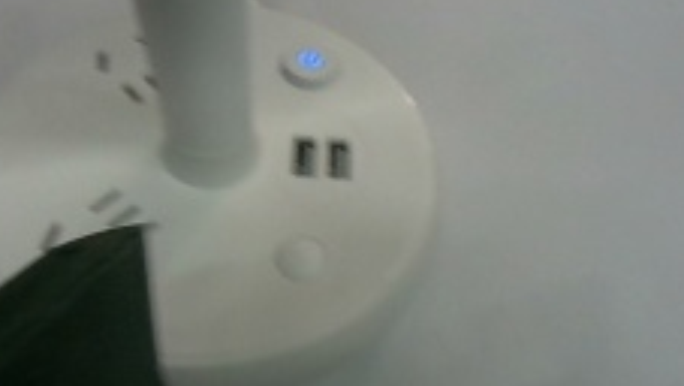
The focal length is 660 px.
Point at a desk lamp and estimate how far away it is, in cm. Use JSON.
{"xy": [212, 125], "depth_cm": 14.4}
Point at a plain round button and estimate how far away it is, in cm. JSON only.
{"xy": [299, 254], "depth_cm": 15.4}
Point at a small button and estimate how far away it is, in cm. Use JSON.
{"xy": [308, 67], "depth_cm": 18.2}
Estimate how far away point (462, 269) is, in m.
0.193
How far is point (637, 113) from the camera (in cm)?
24.0
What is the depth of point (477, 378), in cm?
17.6
